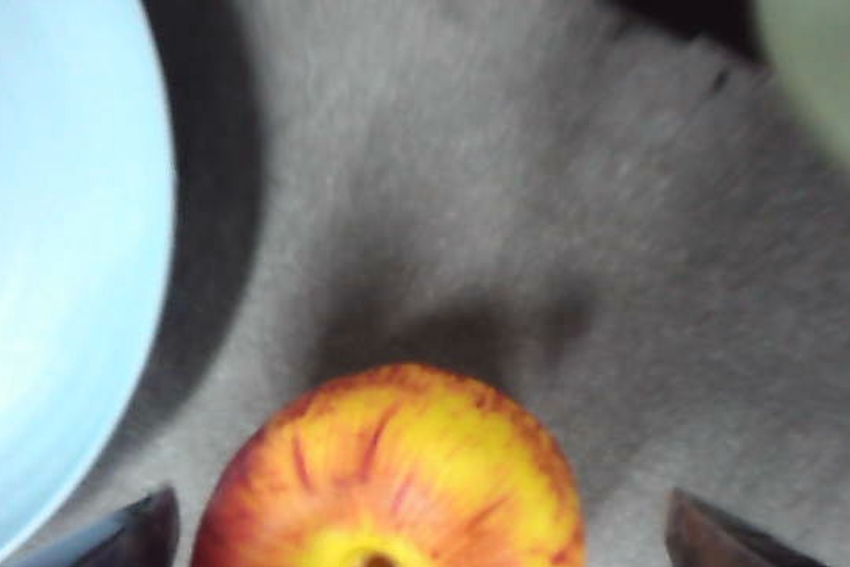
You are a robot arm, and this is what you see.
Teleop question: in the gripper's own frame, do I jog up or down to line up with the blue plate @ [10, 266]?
up
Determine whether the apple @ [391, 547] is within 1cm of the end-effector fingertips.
no
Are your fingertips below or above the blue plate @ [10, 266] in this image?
below
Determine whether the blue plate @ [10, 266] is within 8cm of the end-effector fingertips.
no
